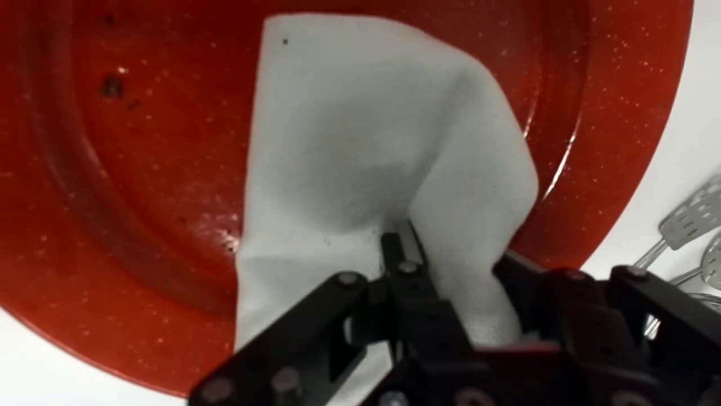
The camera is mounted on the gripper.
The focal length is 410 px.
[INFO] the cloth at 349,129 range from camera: 15 centimetres.
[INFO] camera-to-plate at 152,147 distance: 15 centimetres.
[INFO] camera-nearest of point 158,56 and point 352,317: Point 352,317.
